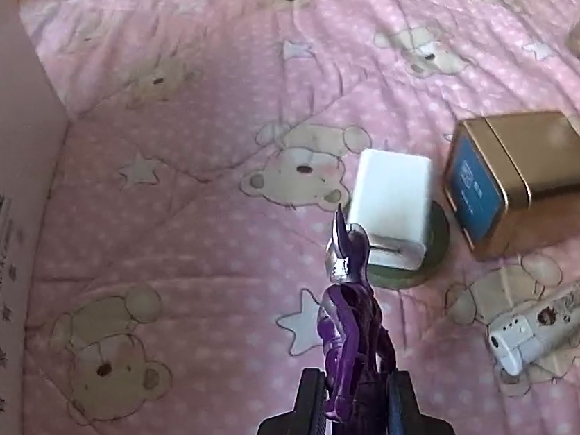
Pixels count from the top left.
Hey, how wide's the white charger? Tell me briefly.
Width-wise, the white charger comes in at 3 cm.
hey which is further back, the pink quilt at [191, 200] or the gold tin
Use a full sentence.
Between the pink quilt and the gold tin, the more distant from the lens is the pink quilt.
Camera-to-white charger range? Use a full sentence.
The white charger has a depth from the camera of 16 cm.
